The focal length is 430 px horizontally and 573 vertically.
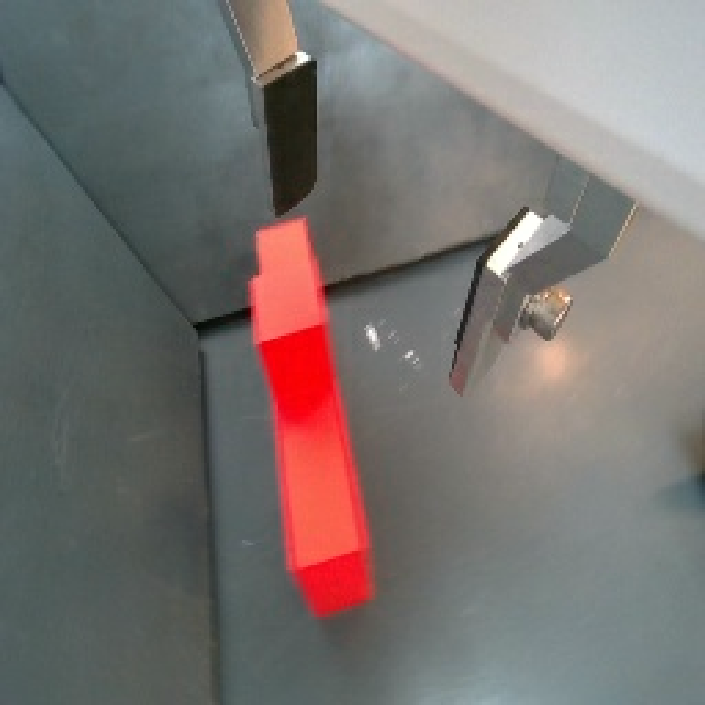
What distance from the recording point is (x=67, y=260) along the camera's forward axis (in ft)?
0.84

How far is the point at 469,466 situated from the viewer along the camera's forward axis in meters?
0.26

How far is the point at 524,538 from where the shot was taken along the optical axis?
9.28 inches

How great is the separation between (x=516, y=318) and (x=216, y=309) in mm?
244

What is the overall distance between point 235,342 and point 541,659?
0.24 m

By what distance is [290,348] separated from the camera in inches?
7.43

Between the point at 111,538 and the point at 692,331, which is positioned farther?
the point at 692,331

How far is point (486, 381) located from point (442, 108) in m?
0.15

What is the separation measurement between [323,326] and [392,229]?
153mm

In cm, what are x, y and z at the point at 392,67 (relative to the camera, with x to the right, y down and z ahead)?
(3.4, -15.3, 30.4)

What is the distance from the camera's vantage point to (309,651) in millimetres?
220

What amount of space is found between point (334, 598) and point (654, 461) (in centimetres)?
19.4

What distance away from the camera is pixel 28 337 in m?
0.22

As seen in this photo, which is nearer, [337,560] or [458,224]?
[337,560]

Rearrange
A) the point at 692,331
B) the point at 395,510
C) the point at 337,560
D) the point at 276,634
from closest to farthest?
the point at 337,560 < the point at 276,634 < the point at 395,510 < the point at 692,331

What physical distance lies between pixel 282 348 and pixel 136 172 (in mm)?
187

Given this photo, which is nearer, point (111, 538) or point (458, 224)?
point (111, 538)

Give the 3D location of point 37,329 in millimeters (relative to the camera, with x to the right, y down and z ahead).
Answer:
(-161, -10, 224)

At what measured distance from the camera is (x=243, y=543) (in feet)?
0.81

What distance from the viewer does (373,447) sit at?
0.877 feet

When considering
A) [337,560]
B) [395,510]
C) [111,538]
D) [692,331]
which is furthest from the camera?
[692,331]

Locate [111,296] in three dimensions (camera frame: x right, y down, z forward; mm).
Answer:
(-146, -28, 269)

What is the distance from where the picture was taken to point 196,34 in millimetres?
293
